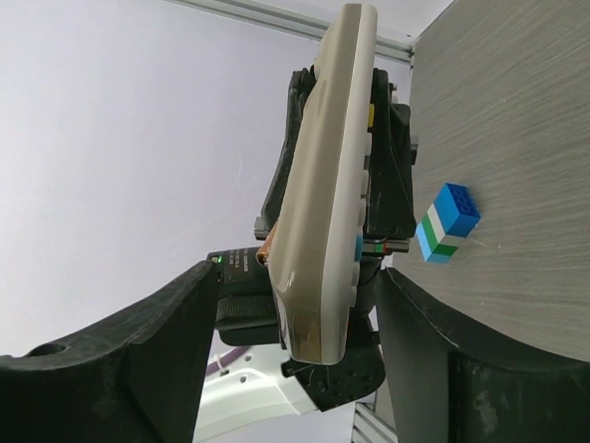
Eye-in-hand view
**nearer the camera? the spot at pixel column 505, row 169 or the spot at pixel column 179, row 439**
spot at pixel column 179, row 439

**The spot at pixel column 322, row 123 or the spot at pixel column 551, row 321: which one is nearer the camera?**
spot at pixel column 322, row 123

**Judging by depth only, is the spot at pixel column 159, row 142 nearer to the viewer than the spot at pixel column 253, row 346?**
no

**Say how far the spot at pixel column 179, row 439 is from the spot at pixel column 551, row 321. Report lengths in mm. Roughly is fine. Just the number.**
418

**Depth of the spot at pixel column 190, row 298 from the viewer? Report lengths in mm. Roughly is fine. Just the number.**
115

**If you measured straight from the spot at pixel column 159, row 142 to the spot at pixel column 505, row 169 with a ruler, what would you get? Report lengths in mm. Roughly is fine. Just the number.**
583

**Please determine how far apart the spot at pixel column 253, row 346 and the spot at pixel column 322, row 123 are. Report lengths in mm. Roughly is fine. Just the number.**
258

